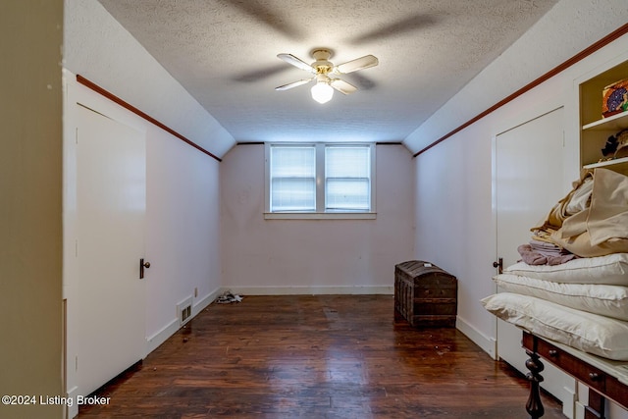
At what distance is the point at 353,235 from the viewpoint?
17.5ft

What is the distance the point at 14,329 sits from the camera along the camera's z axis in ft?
1.24

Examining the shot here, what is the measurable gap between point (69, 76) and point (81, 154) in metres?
0.50

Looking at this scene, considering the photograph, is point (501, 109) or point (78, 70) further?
point (501, 109)

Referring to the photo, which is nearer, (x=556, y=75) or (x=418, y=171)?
(x=556, y=75)

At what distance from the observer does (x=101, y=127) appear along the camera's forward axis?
2.28m

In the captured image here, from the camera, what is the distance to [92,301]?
2209 mm

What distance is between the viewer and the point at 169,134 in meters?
3.40

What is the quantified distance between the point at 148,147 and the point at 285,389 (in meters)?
2.52

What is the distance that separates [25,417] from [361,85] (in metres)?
3.08

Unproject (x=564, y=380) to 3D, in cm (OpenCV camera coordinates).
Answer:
(172, 117, 208)

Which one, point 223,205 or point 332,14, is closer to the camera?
point 332,14

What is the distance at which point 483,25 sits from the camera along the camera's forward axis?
1985mm

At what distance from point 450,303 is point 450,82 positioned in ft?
8.27

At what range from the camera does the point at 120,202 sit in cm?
249

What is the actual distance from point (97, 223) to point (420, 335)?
3.37m

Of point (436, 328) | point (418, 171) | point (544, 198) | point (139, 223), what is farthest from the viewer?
point (418, 171)

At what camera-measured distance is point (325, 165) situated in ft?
17.5

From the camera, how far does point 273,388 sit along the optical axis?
94.5 inches

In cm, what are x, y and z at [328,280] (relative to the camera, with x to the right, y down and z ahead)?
(25, 123, 530)

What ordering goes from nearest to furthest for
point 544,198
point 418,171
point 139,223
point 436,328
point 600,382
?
point 600,382 < point 544,198 < point 139,223 < point 436,328 < point 418,171

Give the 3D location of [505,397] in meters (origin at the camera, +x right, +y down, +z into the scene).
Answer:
(1.44, 1.41, 2.27)

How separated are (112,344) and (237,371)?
1.03 m
